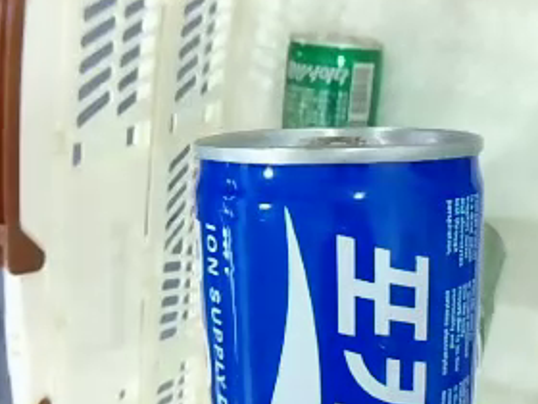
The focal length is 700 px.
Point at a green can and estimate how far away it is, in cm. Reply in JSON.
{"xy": [331, 83], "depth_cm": 34.6}
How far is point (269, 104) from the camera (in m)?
0.413
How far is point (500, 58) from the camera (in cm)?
36.6
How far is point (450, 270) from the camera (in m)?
0.108
